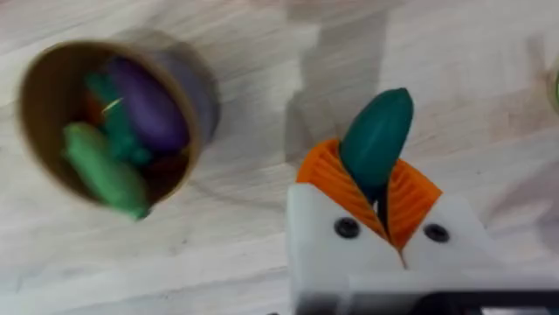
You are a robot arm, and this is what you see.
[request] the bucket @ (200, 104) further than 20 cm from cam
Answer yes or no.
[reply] Yes
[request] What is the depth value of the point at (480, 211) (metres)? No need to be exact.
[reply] 0.35 m
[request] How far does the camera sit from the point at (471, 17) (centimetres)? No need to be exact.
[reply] 30 cm
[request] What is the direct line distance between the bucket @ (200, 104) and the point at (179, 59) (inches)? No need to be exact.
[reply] 3 in
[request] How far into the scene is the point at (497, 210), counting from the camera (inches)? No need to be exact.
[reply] 14 in
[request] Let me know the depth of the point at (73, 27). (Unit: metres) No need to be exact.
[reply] 0.33 m
